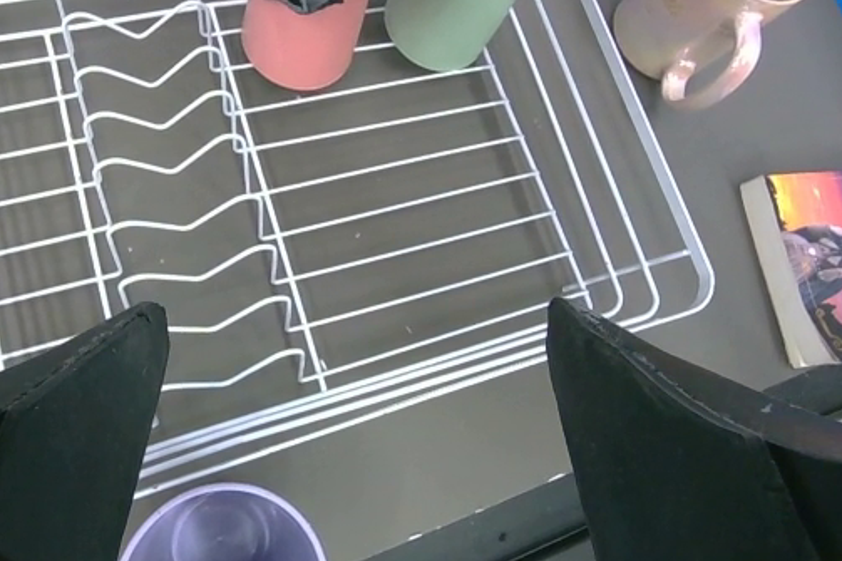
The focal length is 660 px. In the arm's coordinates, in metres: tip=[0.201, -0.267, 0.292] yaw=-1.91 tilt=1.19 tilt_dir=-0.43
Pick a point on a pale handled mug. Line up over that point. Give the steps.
Pale handled mug: at (685, 22)
Spot straight below the gripper: (260, 396)
Error right in the image: about 0.282 m
Error up in the image: about 0.258 m
Image right, in the arm's axes = (cos(yaw), sin(yaw)) = (cos(-1.91), sin(-1.91)) = (-0.333, -0.943)
Image up, in the arm's axes = (-sin(yaw), cos(yaw)) = (0.943, -0.333)
Move = error right * image right + error up * image up = 0.282 * (-0.333, -0.943) + 0.258 * (0.943, -0.333) = (0.149, -0.352) m
Goal = tip + move = (0.201, -0.267) + (0.149, -0.352) = (0.350, -0.619) m
Distance to move = sqrt(0.149^2 + (-0.352)^2) = 0.382 m
Already lined up (within 0.02 m)? 0.382 >= 0.02, so no
